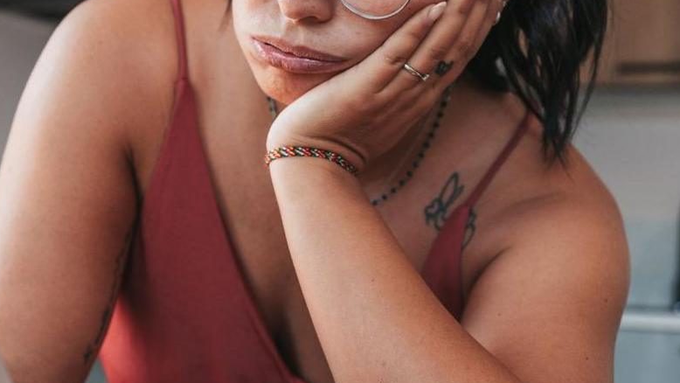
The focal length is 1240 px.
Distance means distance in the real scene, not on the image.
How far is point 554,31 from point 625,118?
9.78 feet

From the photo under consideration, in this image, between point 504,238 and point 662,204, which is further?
point 662,204

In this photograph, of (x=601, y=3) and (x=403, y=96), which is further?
(x=601, y=3)

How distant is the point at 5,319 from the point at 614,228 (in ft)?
1.70

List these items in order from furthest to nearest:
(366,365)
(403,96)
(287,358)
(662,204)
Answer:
(662,204) → (287,358) → (403,96) → (366,365)

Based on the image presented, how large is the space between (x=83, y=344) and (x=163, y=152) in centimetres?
22

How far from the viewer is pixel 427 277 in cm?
115

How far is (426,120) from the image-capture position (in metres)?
1.23

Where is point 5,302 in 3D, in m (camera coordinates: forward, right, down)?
(0.96, -0.26, 0.09)

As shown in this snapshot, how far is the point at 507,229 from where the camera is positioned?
111 centimetres

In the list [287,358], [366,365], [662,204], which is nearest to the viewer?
[366,365]

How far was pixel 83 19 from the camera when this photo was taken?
3.66 feet

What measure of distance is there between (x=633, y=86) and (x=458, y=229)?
2.84 meters

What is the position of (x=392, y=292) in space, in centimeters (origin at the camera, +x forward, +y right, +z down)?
(83, 4, 7)

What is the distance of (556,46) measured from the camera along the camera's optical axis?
124cm

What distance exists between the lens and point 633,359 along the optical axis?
3.25 meters

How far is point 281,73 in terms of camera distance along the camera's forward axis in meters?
1.01

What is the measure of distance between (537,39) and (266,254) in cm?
34

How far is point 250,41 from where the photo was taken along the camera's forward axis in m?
1.00

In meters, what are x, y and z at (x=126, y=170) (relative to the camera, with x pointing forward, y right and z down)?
(1.12, -0.19, -0.02)

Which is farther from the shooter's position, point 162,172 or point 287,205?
point 162,172

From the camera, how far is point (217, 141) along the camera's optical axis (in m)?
1.19

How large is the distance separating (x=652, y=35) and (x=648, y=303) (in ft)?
2.86
